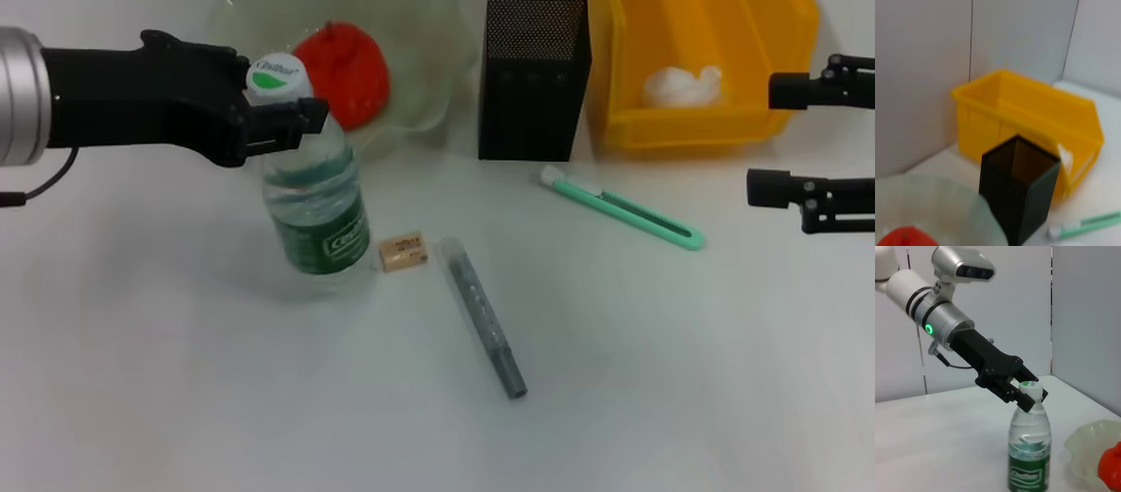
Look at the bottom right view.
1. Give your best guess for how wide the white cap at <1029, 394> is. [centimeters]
3.3
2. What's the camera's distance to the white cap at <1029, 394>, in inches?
17.3
